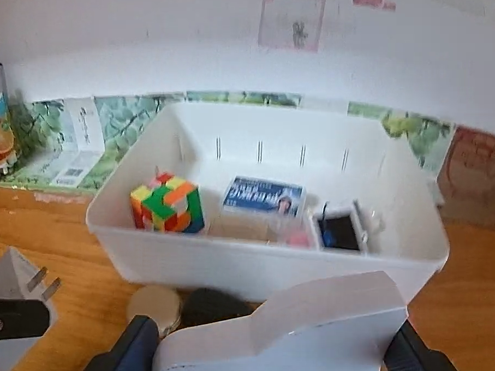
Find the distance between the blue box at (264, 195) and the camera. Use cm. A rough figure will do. 37
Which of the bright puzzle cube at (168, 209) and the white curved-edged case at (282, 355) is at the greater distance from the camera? bright puzzle cube
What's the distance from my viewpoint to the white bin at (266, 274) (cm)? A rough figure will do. 28
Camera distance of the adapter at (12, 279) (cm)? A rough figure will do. 14
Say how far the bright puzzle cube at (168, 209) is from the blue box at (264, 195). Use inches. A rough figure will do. 4
